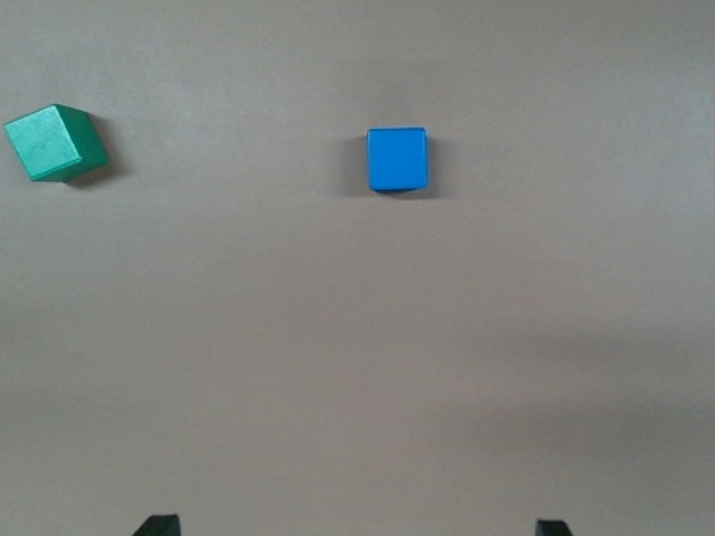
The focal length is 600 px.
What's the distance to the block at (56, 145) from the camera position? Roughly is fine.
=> About 19 inches.
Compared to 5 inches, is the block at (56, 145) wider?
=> No.
